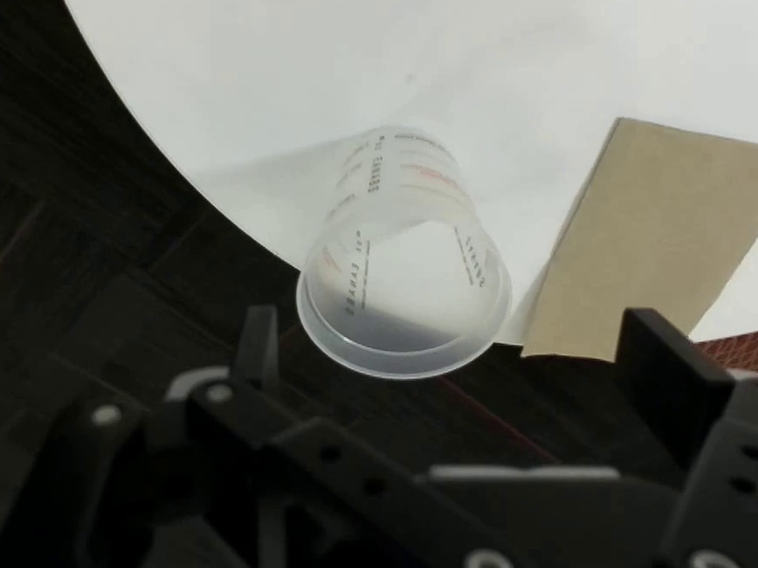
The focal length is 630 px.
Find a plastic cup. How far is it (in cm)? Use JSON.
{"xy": [403, 282], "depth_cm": 33.9}
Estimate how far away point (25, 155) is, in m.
1.228
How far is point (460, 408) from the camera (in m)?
1.567
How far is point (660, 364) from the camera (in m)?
0.139
